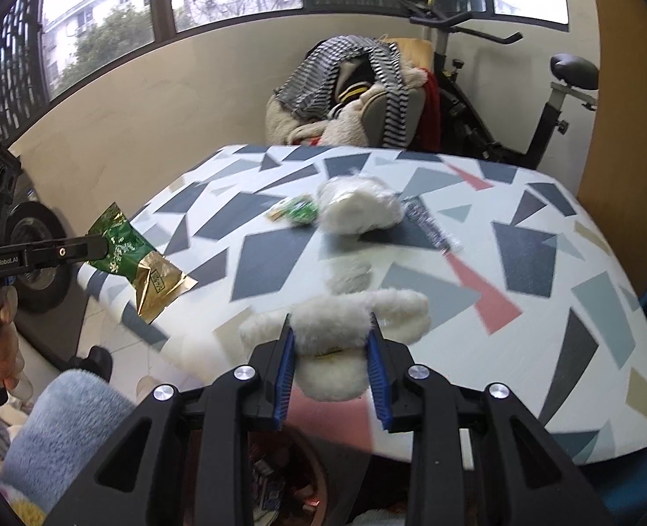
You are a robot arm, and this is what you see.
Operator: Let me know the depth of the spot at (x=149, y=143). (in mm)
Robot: 952
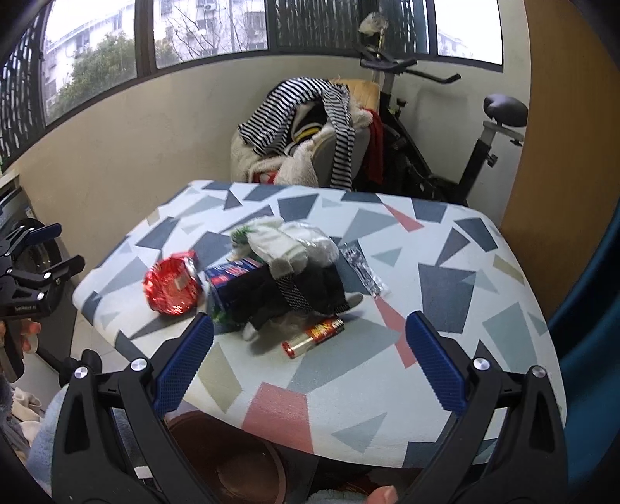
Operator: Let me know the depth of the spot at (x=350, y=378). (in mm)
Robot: 247
